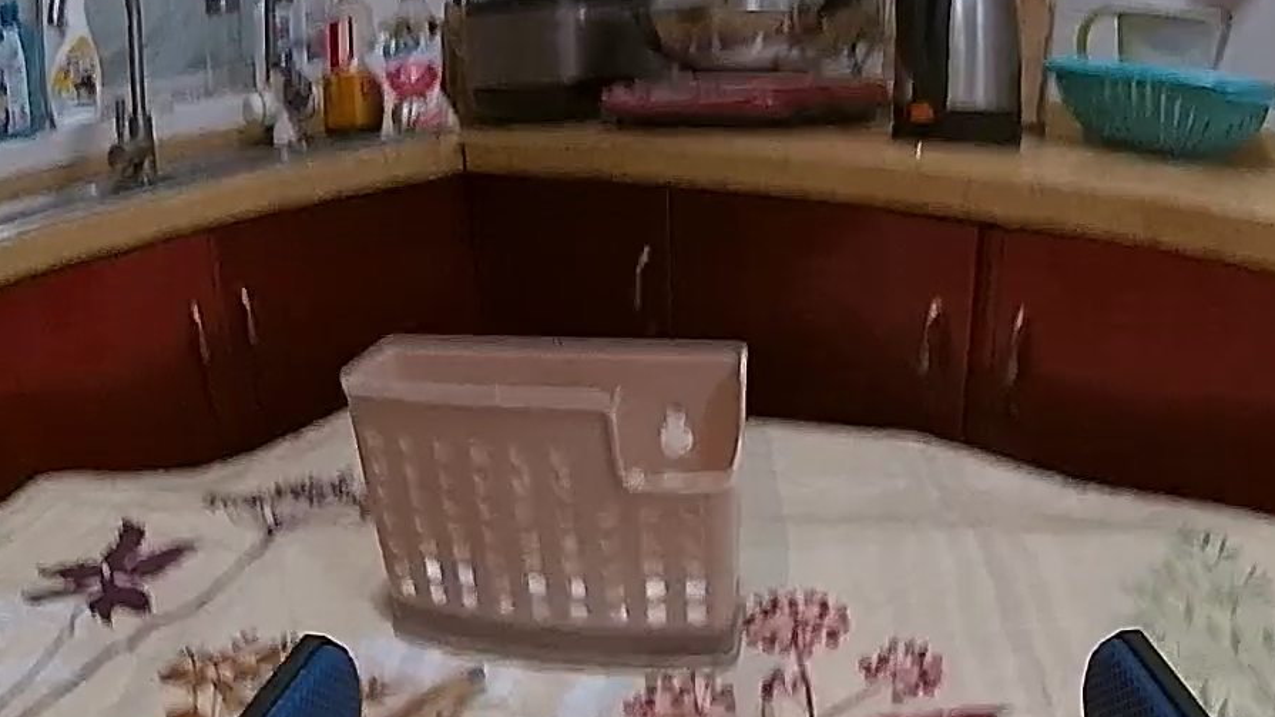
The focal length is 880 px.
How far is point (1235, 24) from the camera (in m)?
0.980
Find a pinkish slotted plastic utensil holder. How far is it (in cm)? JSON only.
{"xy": [554, 521], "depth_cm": 39.3}
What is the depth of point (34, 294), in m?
0.693
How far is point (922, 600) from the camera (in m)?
0.473
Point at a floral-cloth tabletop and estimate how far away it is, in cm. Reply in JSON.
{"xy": [1081, 620], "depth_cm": 44.7}
